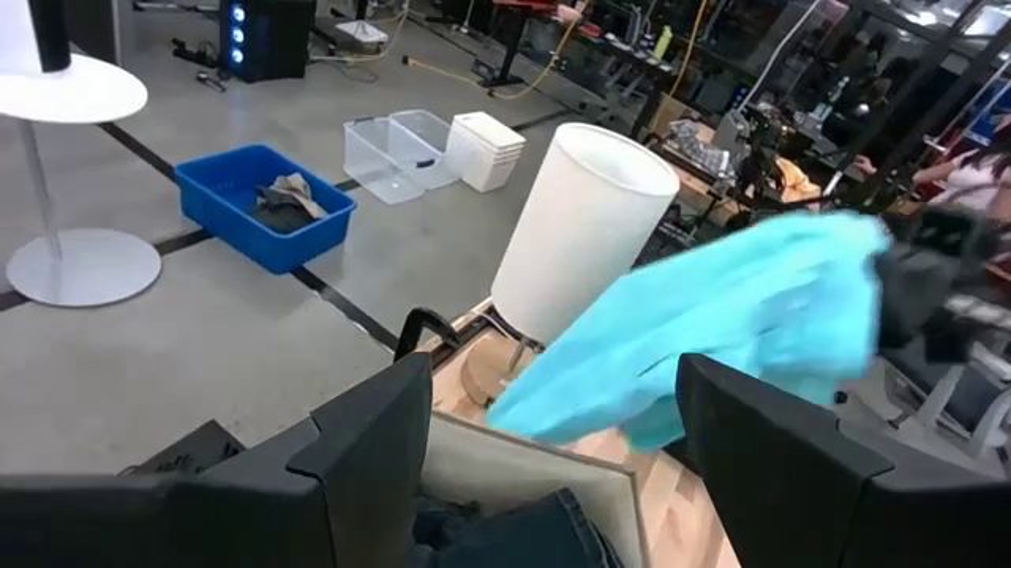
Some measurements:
Look at the jeans at column 542, row 535: is the turquoise garment at column 760, row 300 to its left or its right in the photo?
right
Which way must the turquoise garment at column 760, row 300 move to reach the lamp shade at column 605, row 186, left or right?
left
Quick check: is the lamp shade more than 300 mm wide?
No.
The turquoise garment at column 760, row 300 is the goal; which way does the lamp shade move relative to the camera: farther or closer?
closer
If the robot picked up the lamp shade and carried it over to the jeans at column 542, row 535, would it move up or down in the image?
down
To reach the turquoise garment at column 760, row 300 in this image, which way should the jeans at column 542, row 535 go vertically?
up
